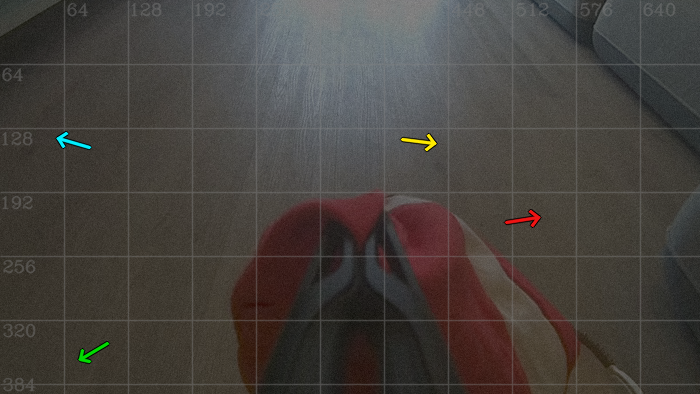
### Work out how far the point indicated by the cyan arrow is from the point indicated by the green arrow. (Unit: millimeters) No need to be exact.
Roughly 543mm.

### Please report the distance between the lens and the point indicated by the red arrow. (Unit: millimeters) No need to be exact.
That's 895mm.

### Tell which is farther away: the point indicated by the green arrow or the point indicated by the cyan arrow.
The point indicated by the cyan arrow is further.

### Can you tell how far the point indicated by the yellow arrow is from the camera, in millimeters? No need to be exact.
I'd estimate 1064mm.

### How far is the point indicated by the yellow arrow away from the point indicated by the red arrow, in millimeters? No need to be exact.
~309mm

